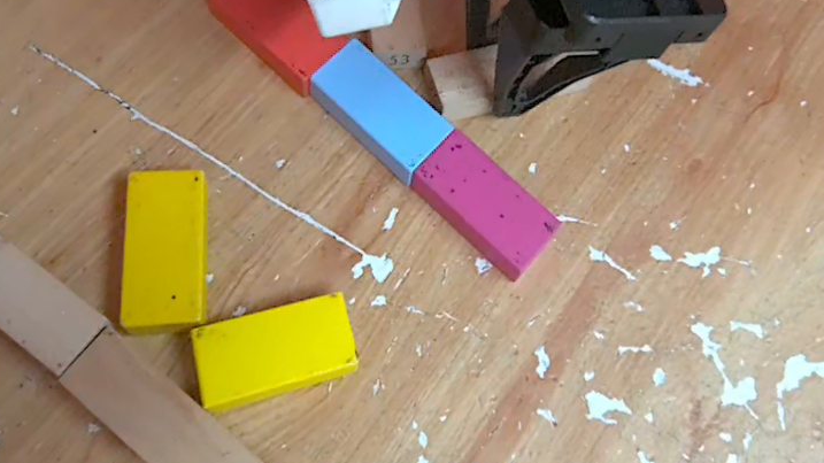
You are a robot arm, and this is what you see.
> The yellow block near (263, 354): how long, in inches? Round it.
Looks like 2 in.
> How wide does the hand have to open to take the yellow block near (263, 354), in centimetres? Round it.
It's about 3 cm across.
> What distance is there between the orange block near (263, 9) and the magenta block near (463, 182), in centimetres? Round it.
They're about 12 cm apart.
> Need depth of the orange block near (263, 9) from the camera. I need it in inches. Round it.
Maybe 14 in.
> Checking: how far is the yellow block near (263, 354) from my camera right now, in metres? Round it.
The camera is 0.29 m from the yellow block near (263, 354).
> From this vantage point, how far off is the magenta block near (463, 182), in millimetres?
325 mm.
